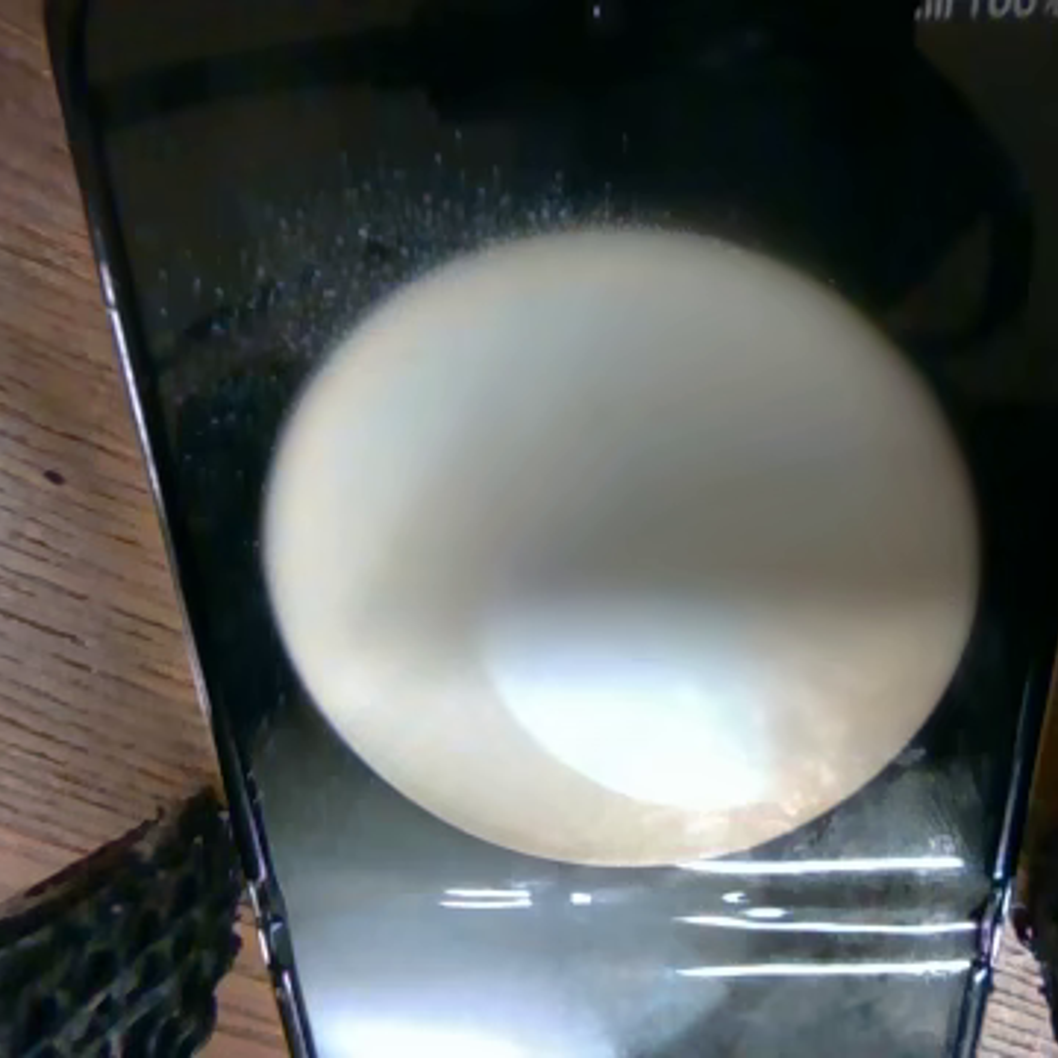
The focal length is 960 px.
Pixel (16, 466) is 0 mm above the table.
